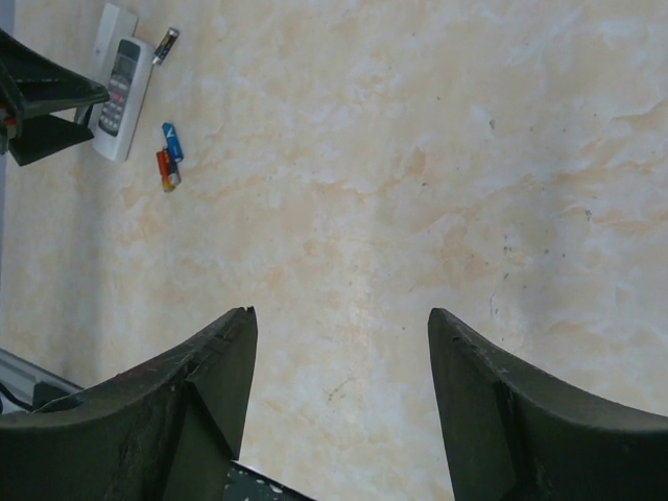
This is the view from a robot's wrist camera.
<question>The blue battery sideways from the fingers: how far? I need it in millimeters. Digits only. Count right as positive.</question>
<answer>-176</answer>
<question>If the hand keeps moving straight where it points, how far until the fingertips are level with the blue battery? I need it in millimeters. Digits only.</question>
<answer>300</answer>
